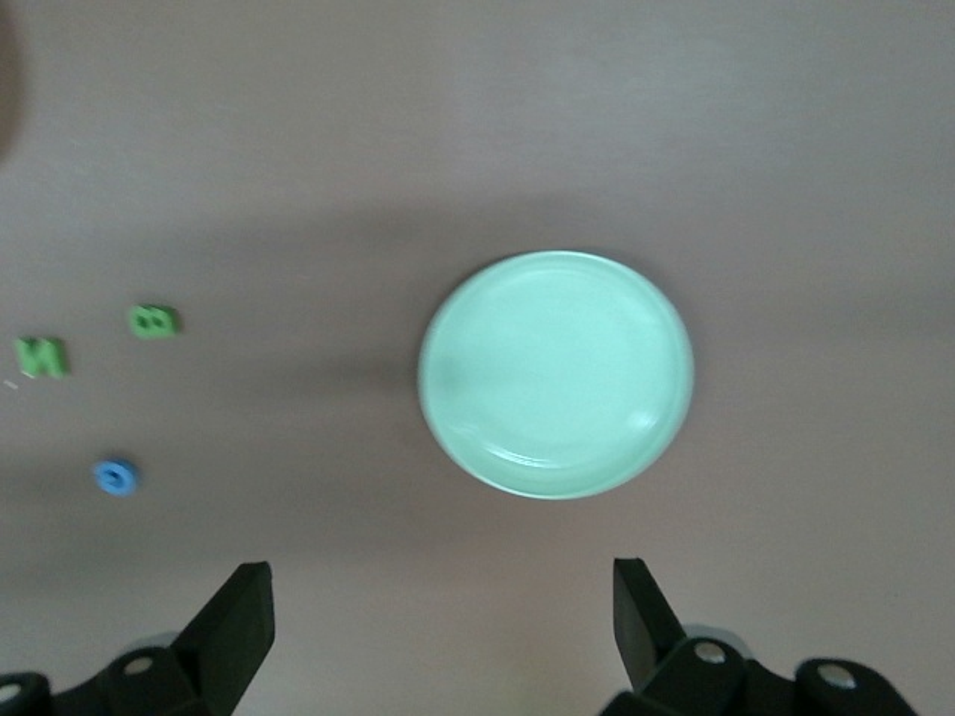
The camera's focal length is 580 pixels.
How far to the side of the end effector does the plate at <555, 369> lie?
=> 7.1 cm to the right
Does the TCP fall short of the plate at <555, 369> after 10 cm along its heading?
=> yes
